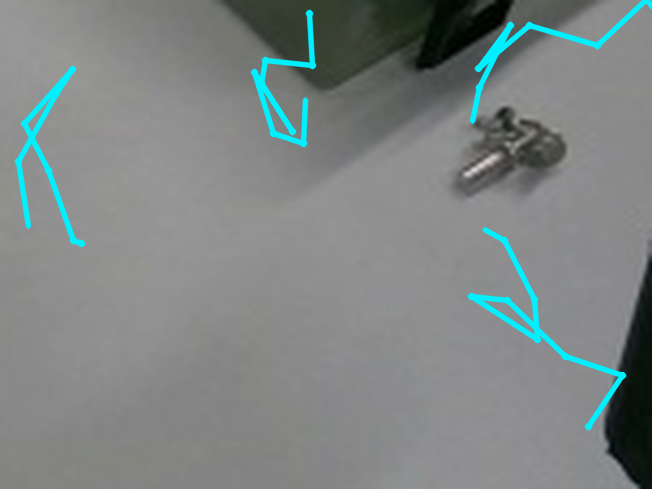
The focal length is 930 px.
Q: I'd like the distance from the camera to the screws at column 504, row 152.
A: 0.230 m
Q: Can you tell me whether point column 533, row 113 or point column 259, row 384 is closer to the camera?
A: point column 259, row 384
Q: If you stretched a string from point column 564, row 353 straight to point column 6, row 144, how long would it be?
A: 0.129 m
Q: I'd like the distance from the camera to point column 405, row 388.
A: 0.196 m
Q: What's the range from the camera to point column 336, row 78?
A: 0.232 m
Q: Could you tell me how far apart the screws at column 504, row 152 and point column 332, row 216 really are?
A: 0.043 m
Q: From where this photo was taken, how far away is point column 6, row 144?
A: 0.204 m
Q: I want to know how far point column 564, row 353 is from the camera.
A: 0.210 m
